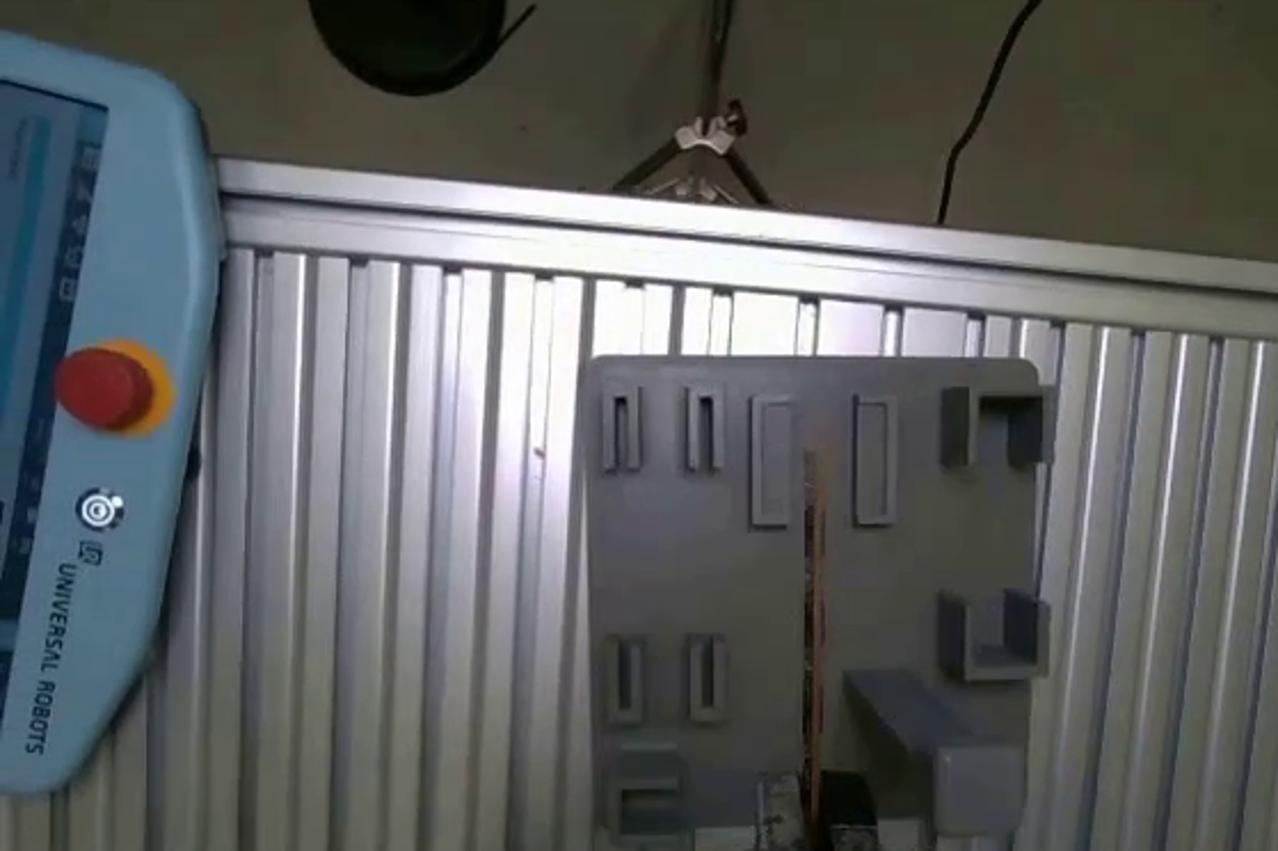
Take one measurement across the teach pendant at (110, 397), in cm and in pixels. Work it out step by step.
Physical size: about 25.7 cm
Endpoints: (110, 60), (110, 719)
Size in the image = 719 - 60 = 659 px
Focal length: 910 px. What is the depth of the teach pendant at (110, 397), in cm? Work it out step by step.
Distance = focal length * physical size / size in the image = 910 * 25.7 / 659 = 35.5 cm
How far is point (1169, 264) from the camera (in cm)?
41.8
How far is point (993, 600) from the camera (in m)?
0.418
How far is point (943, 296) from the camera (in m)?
0.411
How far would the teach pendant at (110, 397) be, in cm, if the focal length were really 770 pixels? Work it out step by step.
Distance = focal length * physical size / size in the image = 770 * 25.7 / 659 = 30.0 cm
